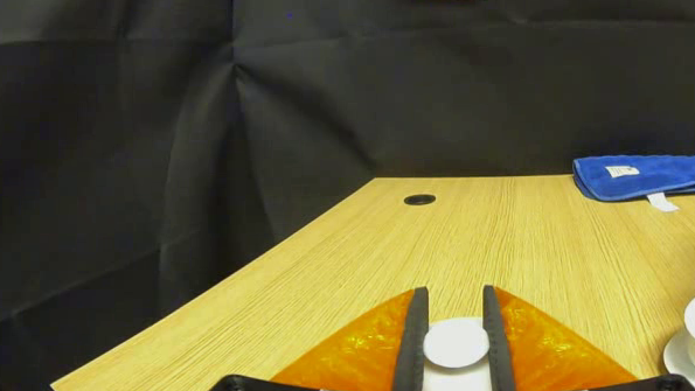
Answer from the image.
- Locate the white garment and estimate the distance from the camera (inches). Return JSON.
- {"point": null, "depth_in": null}
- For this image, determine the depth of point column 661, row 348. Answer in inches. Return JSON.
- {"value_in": 7.5}
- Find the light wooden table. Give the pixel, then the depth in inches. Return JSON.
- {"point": [521, 236], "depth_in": 17.7}
